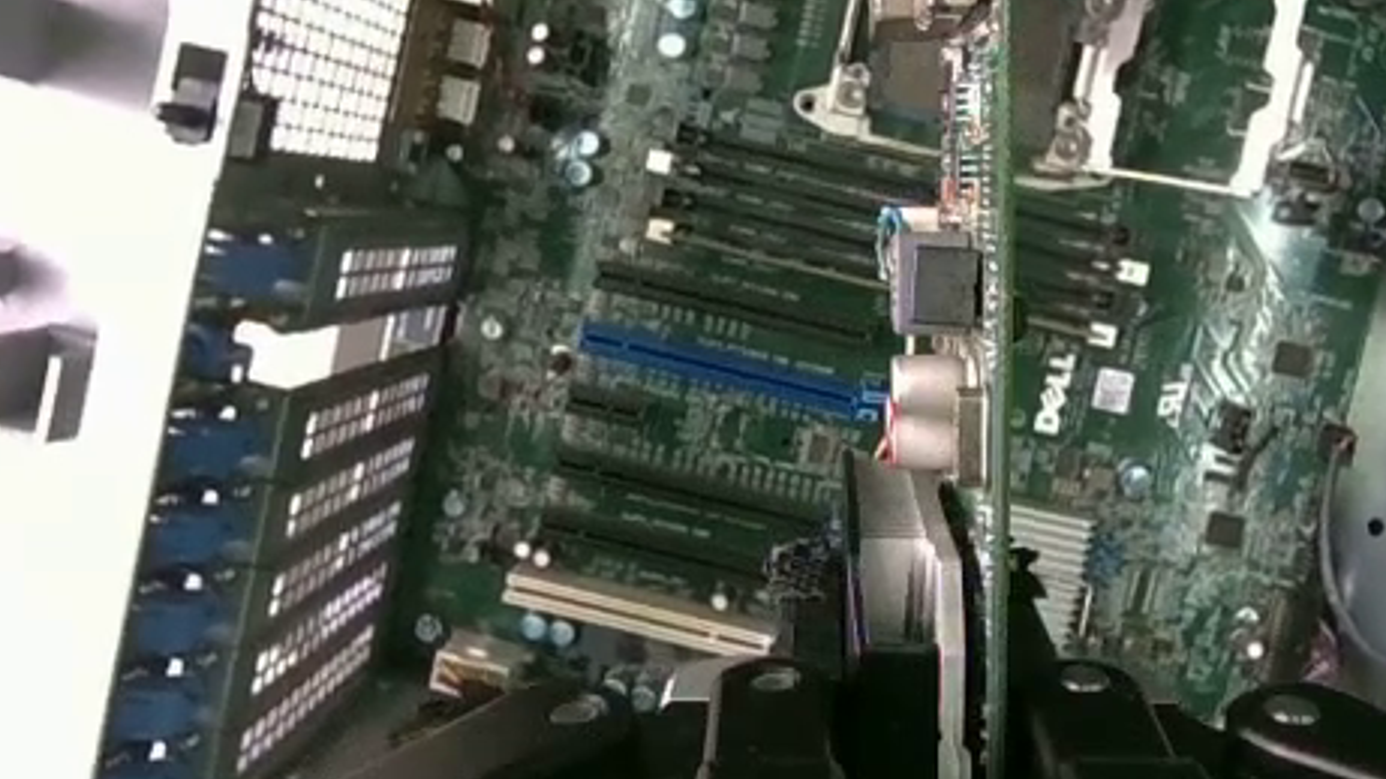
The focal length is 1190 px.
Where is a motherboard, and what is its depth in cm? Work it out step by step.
Pixel: (683, 130)
Endpoints: (411, 153), (1360, 346)
Apparent size = √((1360 − 411)² + (346 − 153)²) = 968 px
Real size ≈ 30.3 cm
Depth = focal length × real size / apparent size = 1190 × 30.3 / 968 = 37.2 cm
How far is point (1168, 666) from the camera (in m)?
0.379
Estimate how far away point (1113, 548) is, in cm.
37.8
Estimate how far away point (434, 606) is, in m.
0.383
